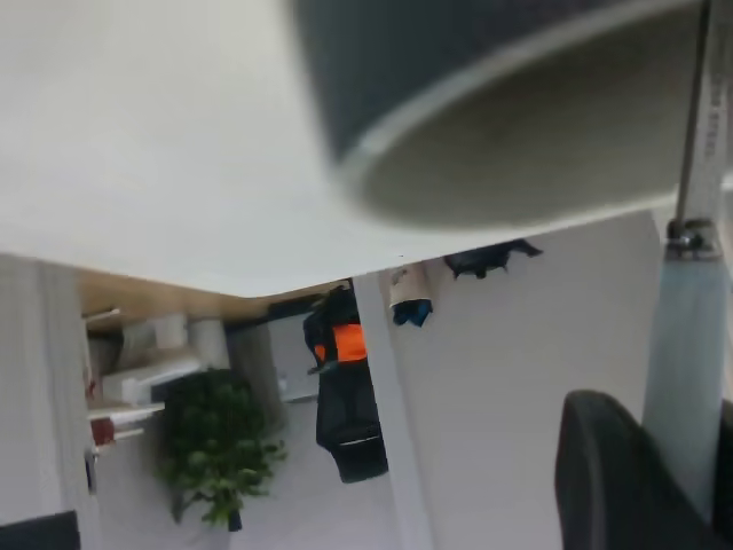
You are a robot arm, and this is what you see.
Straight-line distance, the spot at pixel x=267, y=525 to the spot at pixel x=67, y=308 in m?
2.88
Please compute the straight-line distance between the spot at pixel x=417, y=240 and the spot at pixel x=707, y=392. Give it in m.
0.40
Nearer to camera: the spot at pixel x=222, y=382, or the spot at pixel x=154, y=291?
spot at pixel x=154, y=291
